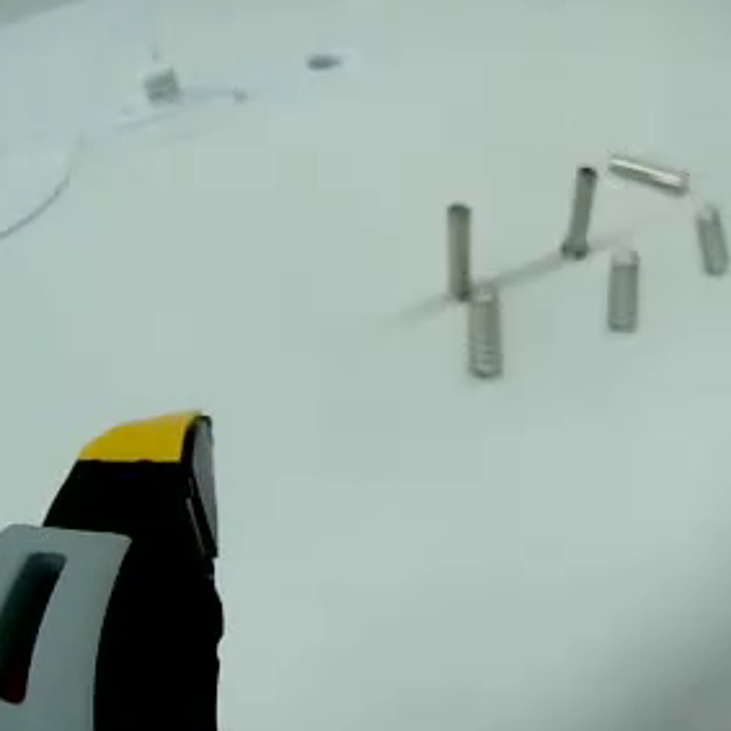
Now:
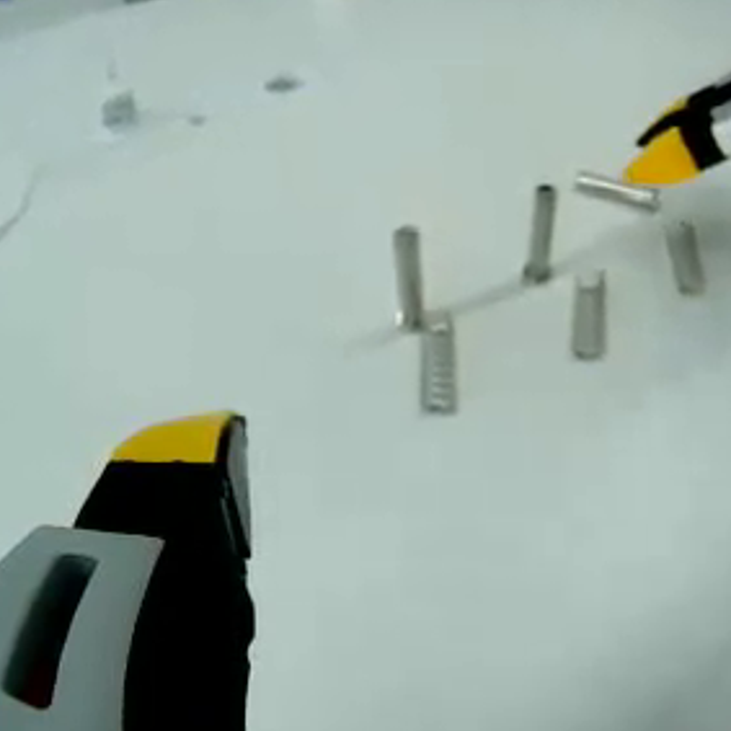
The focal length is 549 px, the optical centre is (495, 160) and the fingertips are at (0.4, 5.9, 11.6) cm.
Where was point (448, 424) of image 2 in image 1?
[489, 395]
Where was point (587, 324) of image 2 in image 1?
[622, 298]
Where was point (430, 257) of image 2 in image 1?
[478, 232]
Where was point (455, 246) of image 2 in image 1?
[498, 221]
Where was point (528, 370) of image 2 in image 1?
[566, 342]
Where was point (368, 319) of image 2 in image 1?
[413, 291]
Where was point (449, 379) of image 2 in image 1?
[494, 349]
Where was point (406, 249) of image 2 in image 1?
[458, 224]
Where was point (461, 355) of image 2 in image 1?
[505, 326]
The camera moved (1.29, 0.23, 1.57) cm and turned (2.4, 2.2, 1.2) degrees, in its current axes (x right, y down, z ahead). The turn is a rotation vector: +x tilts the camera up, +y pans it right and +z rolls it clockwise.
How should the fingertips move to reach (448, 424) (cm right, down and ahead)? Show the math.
Match in image 1: (489, 395)
Lens distortion: too large to triangulate
Estimated depth ≈ 21.9 cm
Right of the camera ≈ -2.1 cm
Down from the camera ≈ 11.5 cm
Offset = (right, down, depth) - fingertips = (-2.1, 11.5, 21.9) - (0.4, 5.9, 11.6) = (-2.5, 5.6, 10.3) cm
If I closed now, would that point be between the fingertips? no
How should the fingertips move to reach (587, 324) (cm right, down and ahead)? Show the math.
Match in image 1: (622, 298)
Lens distortion: too large to triangulate
Estimated depth ≈ 26.9 cm
Right of the camera ≈ 4.7 cm
Down from the camera ≈ 8.4 cm
Offset = (right, down, depth) - fingertips = (4.7, 8.4, 26.9) - (0.4, 5.9, 11.6) = (4.3, 2.5, 15.3) cm
If I closed now, would that point be between the fingertips? no
